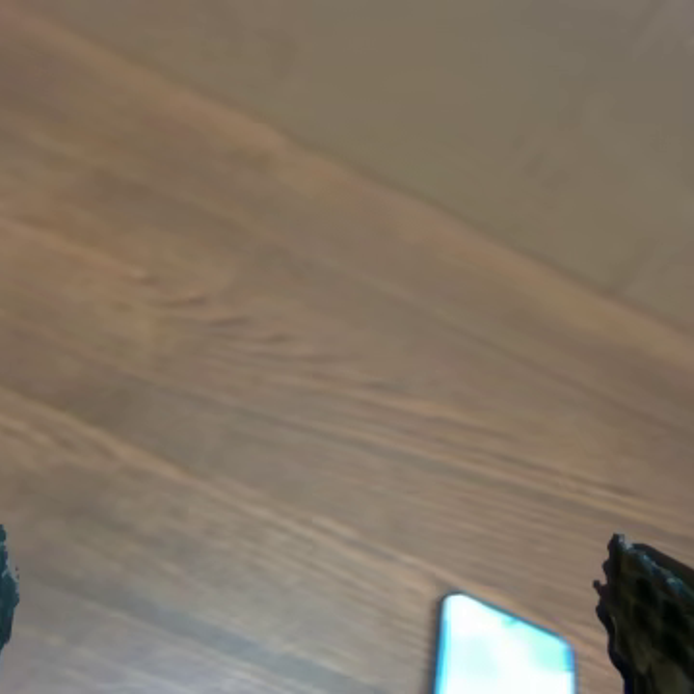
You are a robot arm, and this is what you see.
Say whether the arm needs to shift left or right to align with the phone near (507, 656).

Confirmed: right.

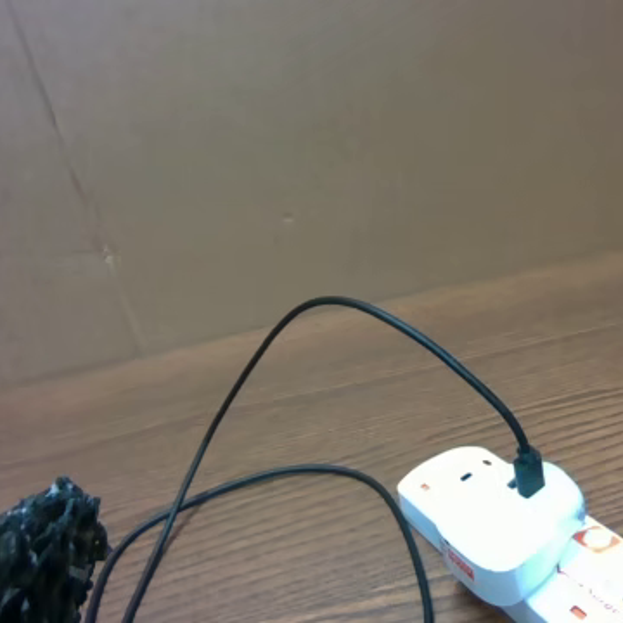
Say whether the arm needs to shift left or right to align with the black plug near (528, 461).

Confirmed: right.

